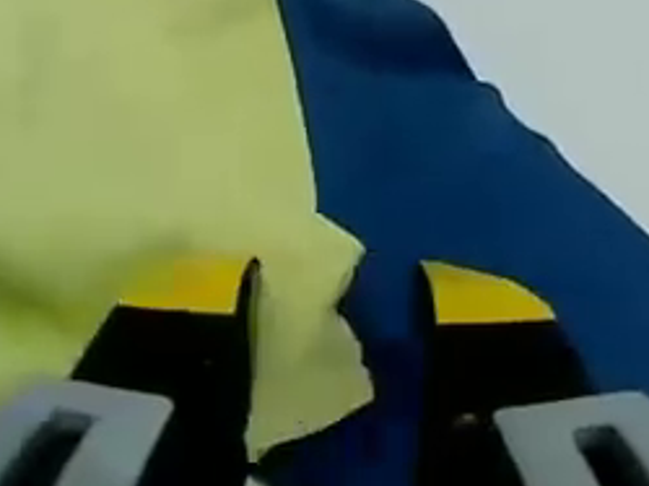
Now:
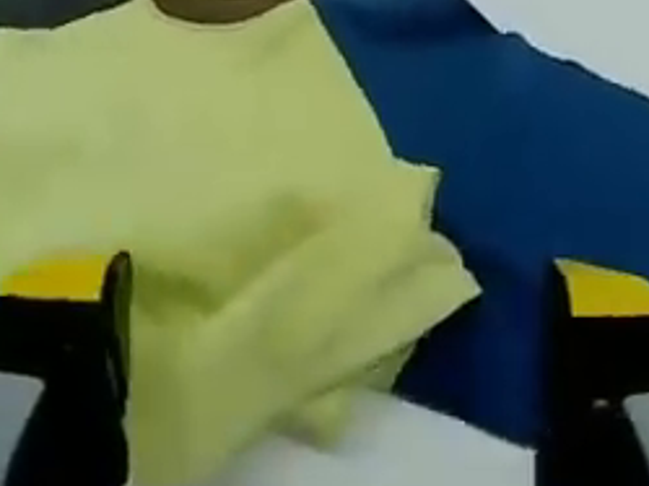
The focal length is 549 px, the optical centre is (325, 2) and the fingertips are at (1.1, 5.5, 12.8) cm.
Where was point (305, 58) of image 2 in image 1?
[248, 44]
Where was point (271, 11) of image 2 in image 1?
out of view
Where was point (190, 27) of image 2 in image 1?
out of view
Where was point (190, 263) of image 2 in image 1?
[41, 267]
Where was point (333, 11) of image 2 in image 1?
out of view
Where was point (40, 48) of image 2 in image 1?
out of view
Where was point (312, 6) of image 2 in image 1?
out of view
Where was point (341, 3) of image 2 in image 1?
out of view
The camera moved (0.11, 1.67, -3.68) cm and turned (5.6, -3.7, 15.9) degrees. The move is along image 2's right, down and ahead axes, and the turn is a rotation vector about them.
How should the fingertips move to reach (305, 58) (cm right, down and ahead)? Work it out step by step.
Same point in image 1: (248, 44)
Lens distortion: small
Without the rotation = (248, 44) rotated by (-5.6, 3.7, -15.9) degrees = (305, 112)
Shift in y = 112 - 58 = 54 px
Pixels from centre = 112 - 2 = 110 px
Depth = (focal length × move down - pixels from centre × move ahead) / shift = (549 × 1.67 - 110 × (-3.68)) / 54 = (916.83 - (-404.8)) / 54 = 1321.63 / 54 = 24.5 cm
Right of the camera = (x - centre x) × depth / focal length = (305 - 325) × 24.5 / 549 = -0.9 cm
Down from the camera = (y - centre y) × depth / focal length = (58 - 2) × 24.5 / 549 = 2.5 cm
Offset = (right, down, depth) - fingertips = (-0.9, 2.5, 24.5) - (1.1, 5.5, 12.8) = (-2.0, -3.0, 11.7) cm
Between the fingers? no
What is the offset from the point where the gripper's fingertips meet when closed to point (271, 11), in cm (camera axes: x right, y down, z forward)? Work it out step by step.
Same point in image 1: out of view, so can't triangulate
Depth ≈ 26.7 cm
Right of the camera = (x - centre x) × depth / focal length = (271 - 325) × 26.7 / 549 = -2.6 cm
Down from the camera = (y - centre y) × depth / focal length = (11 - 2) × 26.7 / 549 = 0.4 cm
Offset = (right, down, depth) - fingertips = (-2.6, 0.4, 26.7) - (1.1, 5.5, 12.8) = (-3.7, -5.1, 13.9) cm
Between the fingers? no
